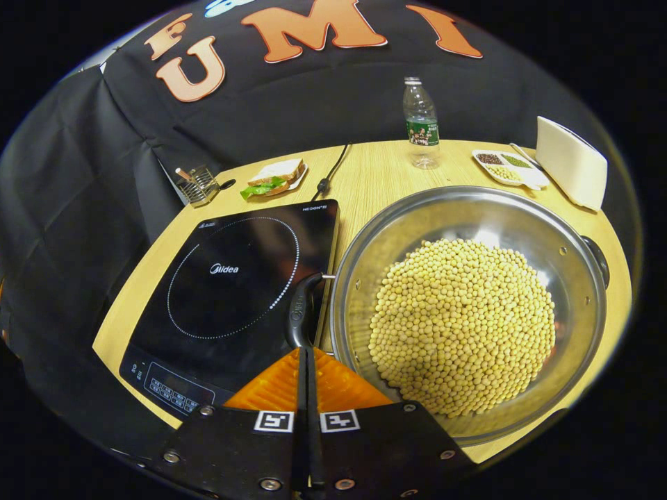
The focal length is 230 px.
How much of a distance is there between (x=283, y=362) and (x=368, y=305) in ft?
0.372

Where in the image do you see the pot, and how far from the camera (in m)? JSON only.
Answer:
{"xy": [469, 312], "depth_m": 0.178}

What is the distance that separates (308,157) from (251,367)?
571mm

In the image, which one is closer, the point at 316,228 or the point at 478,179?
the point at 316,228

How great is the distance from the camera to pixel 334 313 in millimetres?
164

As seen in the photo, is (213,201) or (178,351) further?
(213,201)

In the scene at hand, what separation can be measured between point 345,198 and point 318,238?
166 mm

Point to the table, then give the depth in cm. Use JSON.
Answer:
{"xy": [372, 173], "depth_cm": 42.4}

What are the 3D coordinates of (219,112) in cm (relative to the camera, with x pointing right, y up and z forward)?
(-37.1, 55.1, 55.8)

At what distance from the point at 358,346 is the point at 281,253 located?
5.36 inches

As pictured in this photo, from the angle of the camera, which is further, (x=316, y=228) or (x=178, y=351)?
(x=316, y=228)

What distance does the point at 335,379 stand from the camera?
0.094 metres

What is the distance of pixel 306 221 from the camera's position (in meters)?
0.270

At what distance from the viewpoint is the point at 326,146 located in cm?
65.4

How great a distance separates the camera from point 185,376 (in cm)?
14.5

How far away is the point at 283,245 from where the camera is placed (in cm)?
24.8

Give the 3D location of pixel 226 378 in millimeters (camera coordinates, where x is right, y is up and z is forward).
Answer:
(-87, -125, 144)

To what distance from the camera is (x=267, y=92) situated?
1.641ft

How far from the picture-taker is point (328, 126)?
1.935 ft

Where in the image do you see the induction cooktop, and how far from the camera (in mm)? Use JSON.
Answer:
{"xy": [234, 285], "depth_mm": 218}
